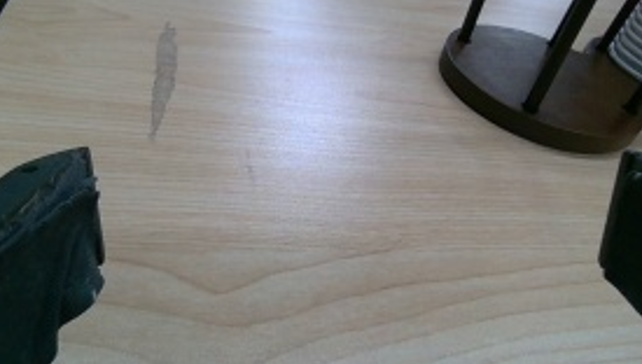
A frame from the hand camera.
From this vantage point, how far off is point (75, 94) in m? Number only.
0.193

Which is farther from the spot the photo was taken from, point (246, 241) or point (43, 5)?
point (43, 5)

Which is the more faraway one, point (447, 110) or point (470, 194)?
point (447, 110)

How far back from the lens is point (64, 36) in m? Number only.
0.220

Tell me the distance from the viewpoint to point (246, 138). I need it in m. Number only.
0.196

